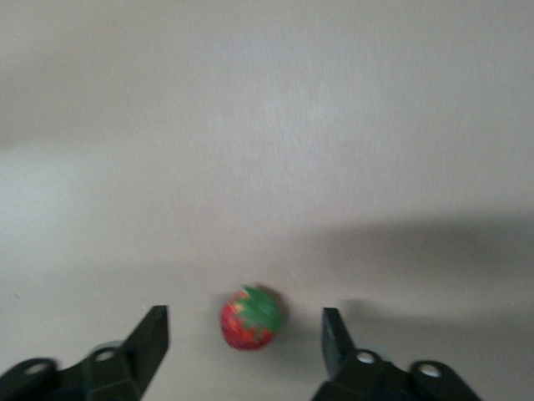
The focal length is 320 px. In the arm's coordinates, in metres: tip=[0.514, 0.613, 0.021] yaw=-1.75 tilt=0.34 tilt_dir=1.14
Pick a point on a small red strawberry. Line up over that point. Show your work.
Small red strawberry: at (251, 315)
Where the gripper would land: (253, 313)
Offset right in the picture ~ -0.002 m
Offset up in the picture ~ -0.001 m
Picture right, in the arm's axes = (cos(yaw), sin(yaw)) = (cos(-1.75), sin(-1.75)) = (-0.178, -0.984)
Picture up, in the arm's axes = (-sin(yaw), cos(yaw)) = (0.984, -0.178)
Move = offset right * picture right + offset up * picture up = -0.002 * (-0.178, -0.984) + (-0.001) * (0.984, -0.178) = (-0.001, 0.002) m
New position = tip + move = (0.514, 0.613) + (-0.001, 0.002) = (0.513, 0.615) m
Length of the move = sqrt((-0.001)**2 + 0.002**2) = 0.002 m
Lined up before moving (within 0.02 m)? 0.002 < 0.02, so yes
